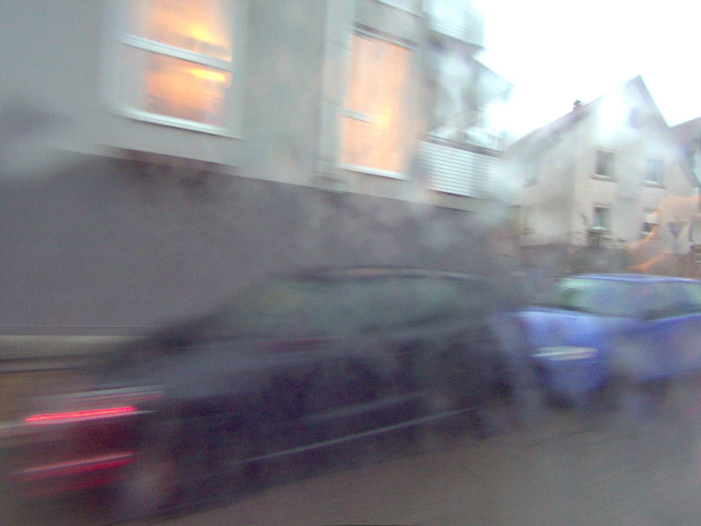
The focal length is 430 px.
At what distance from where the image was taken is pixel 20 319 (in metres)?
5.93

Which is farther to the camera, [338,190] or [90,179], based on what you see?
[338,190]

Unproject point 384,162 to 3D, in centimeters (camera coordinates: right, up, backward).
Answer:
(66, 183, -817)

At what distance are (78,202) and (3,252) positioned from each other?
1063 millimetres

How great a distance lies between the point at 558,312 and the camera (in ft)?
16.7

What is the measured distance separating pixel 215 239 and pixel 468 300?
14.6 ft

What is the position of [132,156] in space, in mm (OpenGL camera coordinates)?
(-3072, 1444, -6283)

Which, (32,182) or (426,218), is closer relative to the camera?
(32,182)

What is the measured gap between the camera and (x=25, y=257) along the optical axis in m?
5.97

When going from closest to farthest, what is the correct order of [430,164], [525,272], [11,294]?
[11,294] → [430,164] → [525,272]

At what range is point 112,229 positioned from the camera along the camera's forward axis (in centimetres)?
629

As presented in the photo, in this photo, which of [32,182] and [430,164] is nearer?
[32,182]

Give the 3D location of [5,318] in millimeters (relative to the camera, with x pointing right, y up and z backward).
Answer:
(-4475, -693, -5857)

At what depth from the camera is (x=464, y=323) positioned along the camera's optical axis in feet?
11.7

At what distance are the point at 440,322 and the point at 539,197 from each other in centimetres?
2113

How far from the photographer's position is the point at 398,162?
26.5 feet

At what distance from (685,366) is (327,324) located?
512 centimetres

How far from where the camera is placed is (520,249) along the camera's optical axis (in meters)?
10.4

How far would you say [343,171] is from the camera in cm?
759

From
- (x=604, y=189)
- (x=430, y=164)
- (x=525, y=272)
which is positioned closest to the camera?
(x=430, y=164)

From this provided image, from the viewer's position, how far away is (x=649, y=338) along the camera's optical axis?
488cm

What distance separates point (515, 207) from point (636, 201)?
593 centimetres

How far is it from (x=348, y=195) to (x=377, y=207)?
21.8 inches
